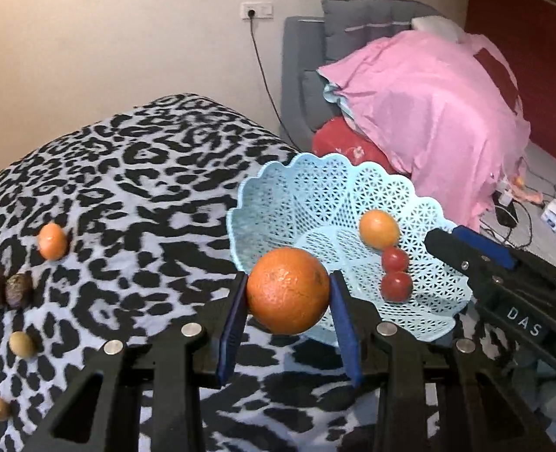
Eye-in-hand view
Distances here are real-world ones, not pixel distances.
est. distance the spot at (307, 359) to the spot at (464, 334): 148 mm
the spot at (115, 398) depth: 48 mm
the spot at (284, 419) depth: 149 mm
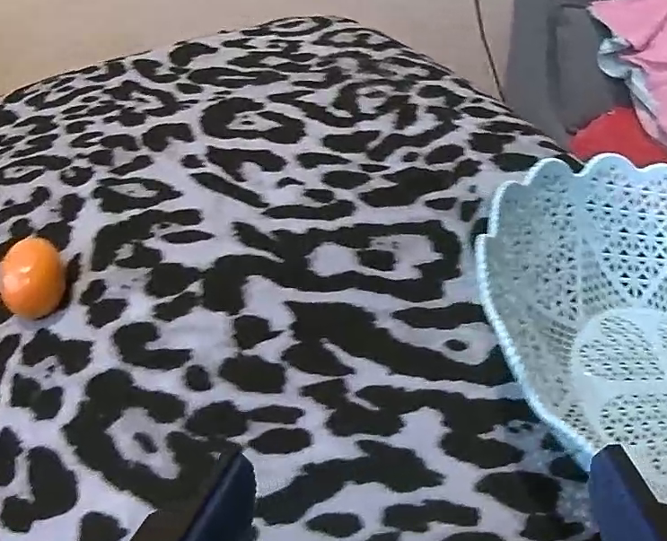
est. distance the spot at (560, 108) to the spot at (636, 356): 1236 mm
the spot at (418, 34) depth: 1280 mm
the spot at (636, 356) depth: 224 mm
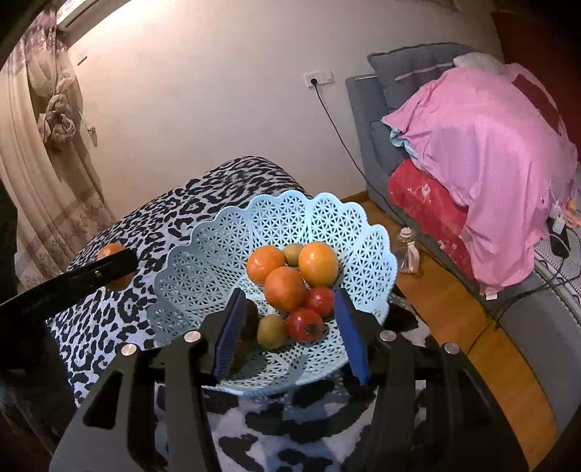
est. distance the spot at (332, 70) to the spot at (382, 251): 1358 mm
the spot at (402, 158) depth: 1073 mm
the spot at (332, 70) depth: 1049 mm
